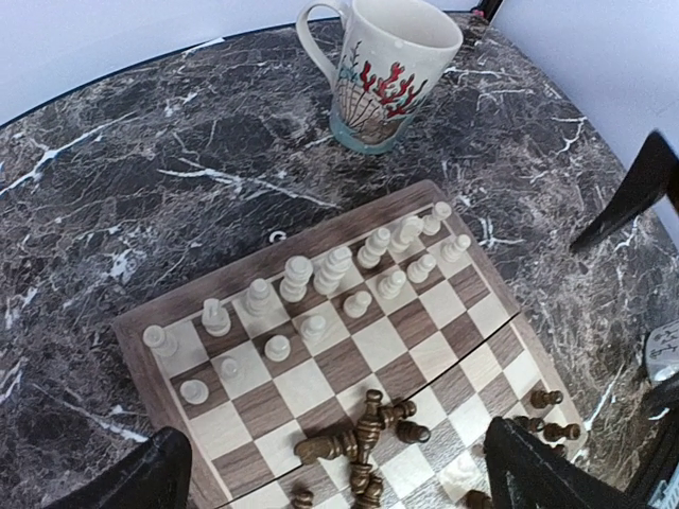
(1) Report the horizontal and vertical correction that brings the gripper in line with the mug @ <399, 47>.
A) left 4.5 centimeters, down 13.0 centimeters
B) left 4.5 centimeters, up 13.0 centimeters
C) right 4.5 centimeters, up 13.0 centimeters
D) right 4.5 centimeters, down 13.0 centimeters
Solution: C)
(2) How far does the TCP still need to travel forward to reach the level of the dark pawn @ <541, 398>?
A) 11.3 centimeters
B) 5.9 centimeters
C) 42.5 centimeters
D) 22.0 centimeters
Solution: A)
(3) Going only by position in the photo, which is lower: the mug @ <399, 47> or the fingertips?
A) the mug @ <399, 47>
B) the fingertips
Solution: B)
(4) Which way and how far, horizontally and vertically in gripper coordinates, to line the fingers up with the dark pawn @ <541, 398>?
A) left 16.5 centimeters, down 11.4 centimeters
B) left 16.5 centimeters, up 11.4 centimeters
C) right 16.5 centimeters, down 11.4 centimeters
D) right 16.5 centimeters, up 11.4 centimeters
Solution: C)
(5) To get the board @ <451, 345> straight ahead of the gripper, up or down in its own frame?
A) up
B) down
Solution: B)
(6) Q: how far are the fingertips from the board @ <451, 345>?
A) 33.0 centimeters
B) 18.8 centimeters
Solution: B)
